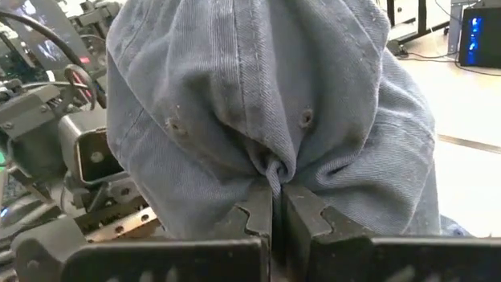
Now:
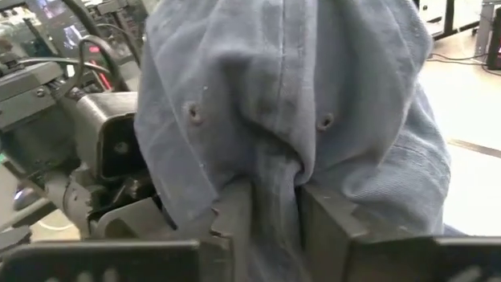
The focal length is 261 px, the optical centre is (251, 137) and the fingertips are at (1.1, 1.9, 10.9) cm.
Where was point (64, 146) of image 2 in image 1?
[59, 155]
